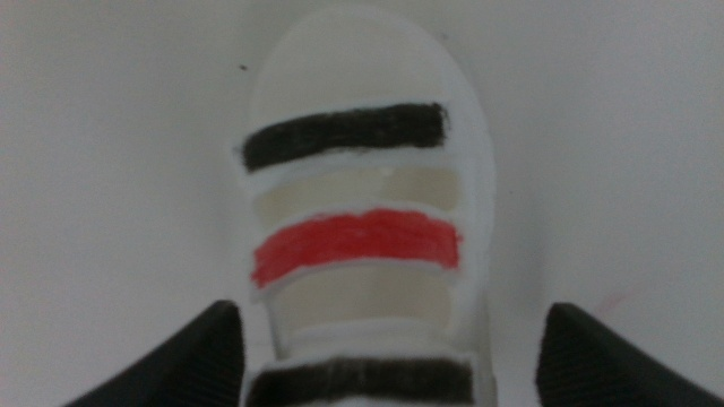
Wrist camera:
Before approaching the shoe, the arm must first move 0.6 centimetres to the left and 3.8 centimetres up.
